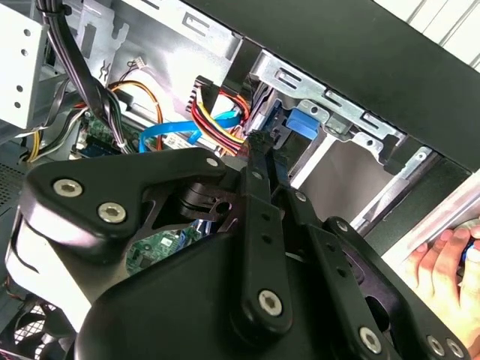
Q: Quick one: depth of the blue carrier at column 300, row 124? A rough figure will do. Spell it out.
A: six inches
Q: For a 0.85 inches opening, is the blue carrier at column 300, row 124 narrow enough? True or false?
A: true
